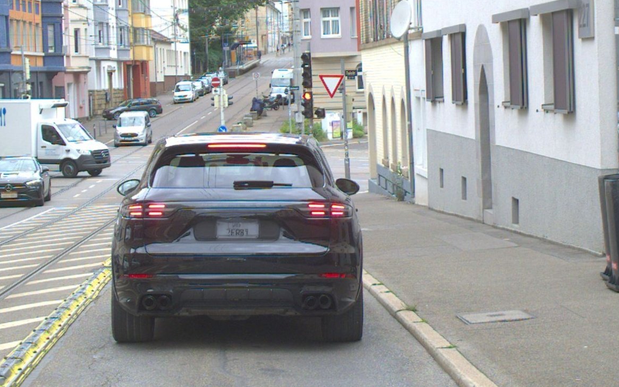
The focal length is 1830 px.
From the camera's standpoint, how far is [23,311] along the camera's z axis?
18024 millimetres

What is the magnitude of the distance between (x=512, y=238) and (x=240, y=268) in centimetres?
1364

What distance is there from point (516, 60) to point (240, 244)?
14982 mm

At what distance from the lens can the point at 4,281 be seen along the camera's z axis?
890 inches

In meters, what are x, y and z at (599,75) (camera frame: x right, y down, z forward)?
(3.40, -1.38, 21.52)

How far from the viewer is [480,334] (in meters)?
14.6

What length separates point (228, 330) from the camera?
13907mm

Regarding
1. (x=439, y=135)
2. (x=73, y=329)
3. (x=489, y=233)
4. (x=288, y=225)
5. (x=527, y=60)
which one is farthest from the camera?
(x=439, y=135)

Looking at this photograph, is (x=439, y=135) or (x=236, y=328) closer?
(x=236, y=328)

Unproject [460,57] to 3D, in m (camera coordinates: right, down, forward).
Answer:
(2.87, -2.55, 34.61)

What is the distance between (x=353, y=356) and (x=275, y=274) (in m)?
1.14

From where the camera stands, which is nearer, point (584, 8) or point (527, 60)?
point (584, 8)

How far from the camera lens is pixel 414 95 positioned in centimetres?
4626

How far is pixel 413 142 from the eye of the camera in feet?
152

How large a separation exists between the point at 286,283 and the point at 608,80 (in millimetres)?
8601

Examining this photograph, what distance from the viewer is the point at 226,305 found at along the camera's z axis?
43.7 ft

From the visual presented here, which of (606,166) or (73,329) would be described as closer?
(73,329)

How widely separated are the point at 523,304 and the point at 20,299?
5.93 metres

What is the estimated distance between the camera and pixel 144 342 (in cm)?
1401

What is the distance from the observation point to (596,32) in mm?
21750

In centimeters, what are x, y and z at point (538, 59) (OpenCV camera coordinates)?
(317, -184, 2531)

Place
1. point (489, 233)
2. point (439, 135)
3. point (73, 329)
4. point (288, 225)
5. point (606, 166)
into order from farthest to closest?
1. point (439, 135)
2. point (489, 233)
3. point (606, 166)
4. point (73, 329)
5. point (288, 225)

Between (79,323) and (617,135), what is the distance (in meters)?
7.37
